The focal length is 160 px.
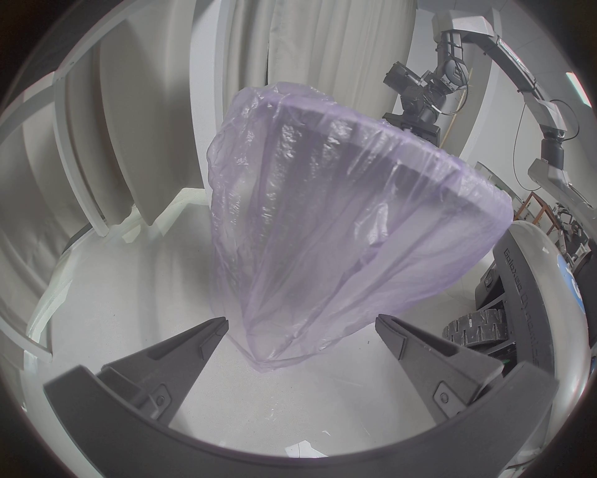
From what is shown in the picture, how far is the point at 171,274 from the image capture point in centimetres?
23.1

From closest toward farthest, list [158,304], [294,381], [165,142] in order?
[294,381] < [158,304] < [165,142]

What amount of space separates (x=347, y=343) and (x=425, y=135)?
35.8 cm

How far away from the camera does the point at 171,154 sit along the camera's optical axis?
283 mm

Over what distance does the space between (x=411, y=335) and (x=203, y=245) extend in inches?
12.92

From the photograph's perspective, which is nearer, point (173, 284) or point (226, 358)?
point (226, 358)

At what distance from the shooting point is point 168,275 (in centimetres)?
22.7

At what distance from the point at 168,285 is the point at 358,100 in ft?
3.97

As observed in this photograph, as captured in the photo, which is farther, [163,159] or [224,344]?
[163,159]

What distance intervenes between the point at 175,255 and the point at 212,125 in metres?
0.24

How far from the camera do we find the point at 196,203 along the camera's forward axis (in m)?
0.37

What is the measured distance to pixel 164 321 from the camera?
0.18m

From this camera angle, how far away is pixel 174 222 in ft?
1.03

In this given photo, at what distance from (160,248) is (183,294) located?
125mm

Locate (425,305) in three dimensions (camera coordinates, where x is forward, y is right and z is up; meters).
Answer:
(0.273, 0.274, -0.141)

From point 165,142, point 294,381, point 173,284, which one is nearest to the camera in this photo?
point 294,381

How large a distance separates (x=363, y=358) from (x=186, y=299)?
282mm

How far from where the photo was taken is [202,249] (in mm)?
276

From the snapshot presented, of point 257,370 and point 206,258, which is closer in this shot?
point 257,370

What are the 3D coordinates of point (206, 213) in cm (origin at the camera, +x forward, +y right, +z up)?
(35.4, -22.0, 6.1)

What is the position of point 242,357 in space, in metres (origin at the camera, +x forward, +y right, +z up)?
(0.173, -0.072, -0.154)

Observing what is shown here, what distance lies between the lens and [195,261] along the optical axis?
0.840 feet

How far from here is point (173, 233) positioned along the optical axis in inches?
11.45
